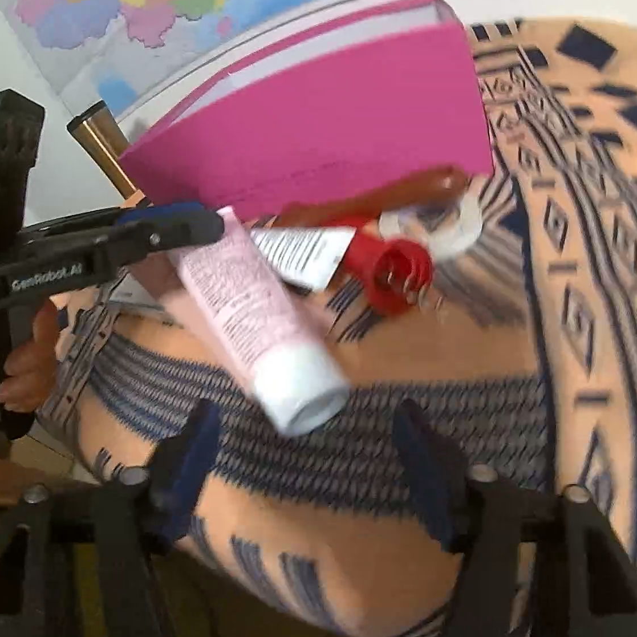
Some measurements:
**Question:** Quick one: is the white tube under 0.06m wide? Reply YES or NO.
**Answer:** YES

**Question:** Give me the depth of the white tube. Answer in a sentence.
**Answer:** As far as I can tell, the white tube is 0.127m from the camera.

